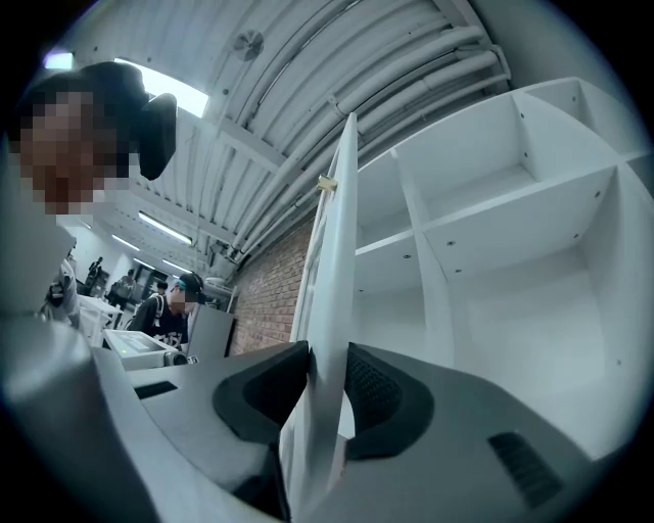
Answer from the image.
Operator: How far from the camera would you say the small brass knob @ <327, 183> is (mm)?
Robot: Roughly 138 millimetres.
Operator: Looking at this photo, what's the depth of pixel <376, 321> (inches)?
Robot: Maybe 18.2 inches.
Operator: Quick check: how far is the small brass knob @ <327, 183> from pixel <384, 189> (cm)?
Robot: ~44.3 centimetres
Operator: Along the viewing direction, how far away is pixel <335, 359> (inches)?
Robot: I'd say 3.7 inches.
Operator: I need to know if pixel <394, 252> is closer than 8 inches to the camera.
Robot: no
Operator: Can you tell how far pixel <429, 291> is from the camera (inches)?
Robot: Estimated at 7.5 inches.
